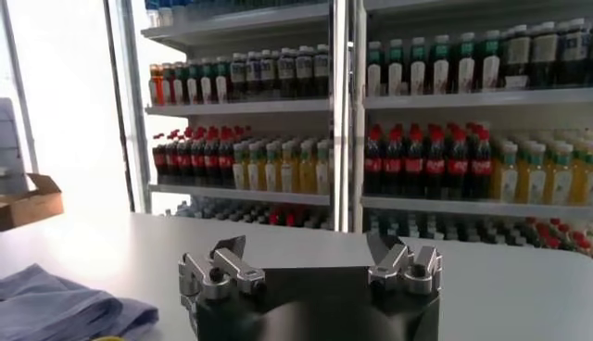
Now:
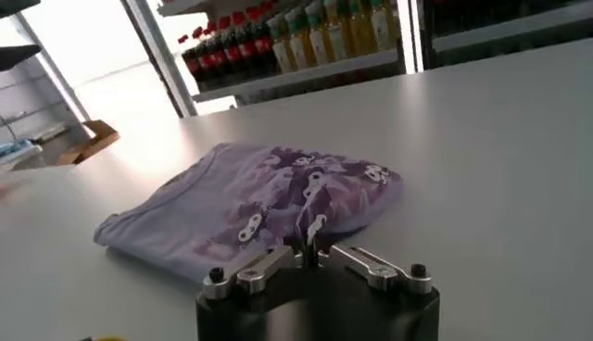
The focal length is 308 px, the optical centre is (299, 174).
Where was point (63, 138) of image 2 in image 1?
[1, 182]
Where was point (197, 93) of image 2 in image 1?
[155, 183]
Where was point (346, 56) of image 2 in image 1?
[291, 190]
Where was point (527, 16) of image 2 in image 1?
[427, 199]
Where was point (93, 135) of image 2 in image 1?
[32, 188]
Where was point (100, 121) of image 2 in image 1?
[48, 177]
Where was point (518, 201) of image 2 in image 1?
out of view
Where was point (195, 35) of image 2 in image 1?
[170, 136]
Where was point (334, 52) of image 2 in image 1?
[282, 184]
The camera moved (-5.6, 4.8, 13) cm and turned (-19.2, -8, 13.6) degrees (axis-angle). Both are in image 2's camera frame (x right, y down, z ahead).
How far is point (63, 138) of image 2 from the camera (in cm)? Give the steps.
Match in image 1: (1, 182)
Lens distortion: small
With the camera's turn undone = (1, 182) rotated by (19.2, 8, -13.6) degrees = (69, 142)
Shift in x = 69 - 63 = 6 px, too small to triangulate
Depth: about 279.0 cm
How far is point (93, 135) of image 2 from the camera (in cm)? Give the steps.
Match in image 1: (32, 188)
Lens distortion: small
With the camera's turn undone = (32, 188) rotated by (19.2, 8, -13.6) degrees = (96, 140)
Shift in y = 140 - 135 = 5 px, too small to triangulate
Depth: about 288.2 cm
